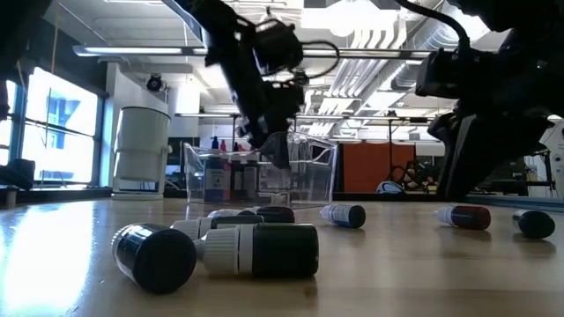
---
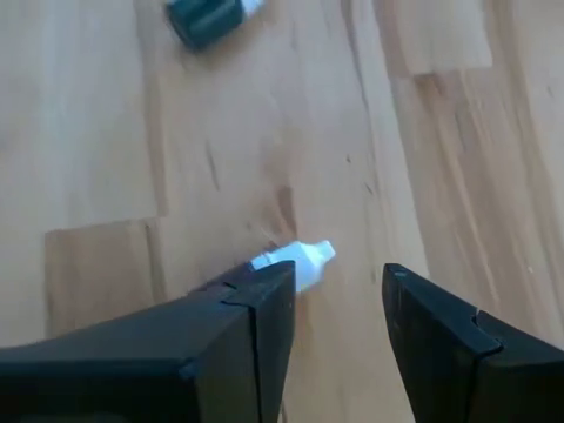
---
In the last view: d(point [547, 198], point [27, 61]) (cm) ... 20
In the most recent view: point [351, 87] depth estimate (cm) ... 15
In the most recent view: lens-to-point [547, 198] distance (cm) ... 14
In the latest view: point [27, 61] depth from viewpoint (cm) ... 15
